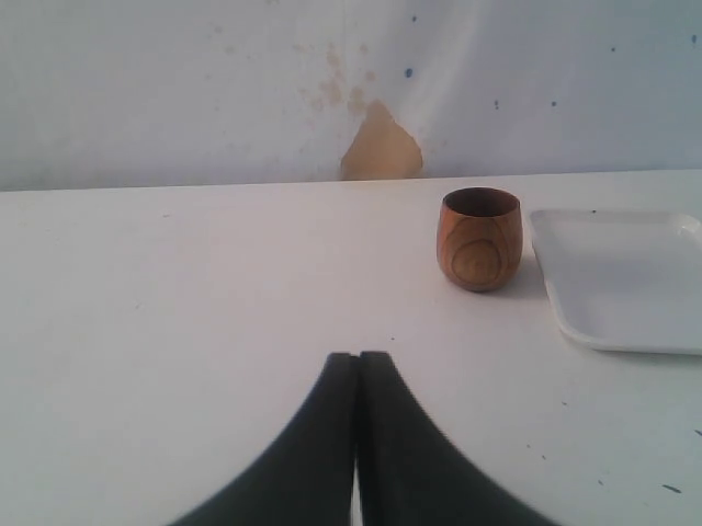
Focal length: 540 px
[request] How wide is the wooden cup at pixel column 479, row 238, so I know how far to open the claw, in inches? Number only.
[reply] 2.9
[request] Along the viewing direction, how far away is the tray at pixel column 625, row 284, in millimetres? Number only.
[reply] 479
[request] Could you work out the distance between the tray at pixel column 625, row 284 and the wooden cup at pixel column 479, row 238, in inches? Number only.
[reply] 5.6
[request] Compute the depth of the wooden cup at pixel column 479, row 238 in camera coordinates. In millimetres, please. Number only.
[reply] 453
